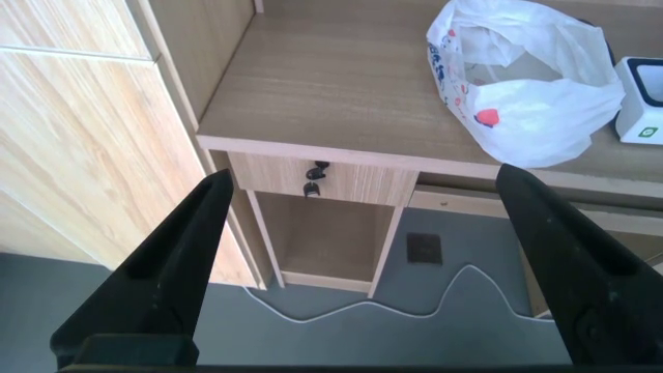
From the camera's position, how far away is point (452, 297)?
1.00 metres

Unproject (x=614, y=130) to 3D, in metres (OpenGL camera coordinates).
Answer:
(0.388, 0.093, -0.482)

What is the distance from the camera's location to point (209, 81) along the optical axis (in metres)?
0.47

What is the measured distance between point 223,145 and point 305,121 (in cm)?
11.3

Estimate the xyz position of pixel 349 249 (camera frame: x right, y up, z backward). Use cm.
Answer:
(3.7, -14.6, -94.4)

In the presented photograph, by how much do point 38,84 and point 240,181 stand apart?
0.27 metres

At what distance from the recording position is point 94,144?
19.17 inches

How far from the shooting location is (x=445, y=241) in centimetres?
109.6

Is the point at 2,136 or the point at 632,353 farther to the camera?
the point at 2,136

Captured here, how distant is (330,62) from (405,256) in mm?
698

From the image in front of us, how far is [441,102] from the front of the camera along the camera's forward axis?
0.50 metres

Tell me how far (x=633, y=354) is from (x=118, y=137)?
1.798ft

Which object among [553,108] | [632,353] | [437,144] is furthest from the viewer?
[437,144]

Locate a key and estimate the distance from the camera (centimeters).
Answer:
[317,174], 47.9 centimeters

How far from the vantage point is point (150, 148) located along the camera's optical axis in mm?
481

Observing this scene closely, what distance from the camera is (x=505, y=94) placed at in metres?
0.37

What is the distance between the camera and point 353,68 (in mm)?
532

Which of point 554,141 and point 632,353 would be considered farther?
point 554,141
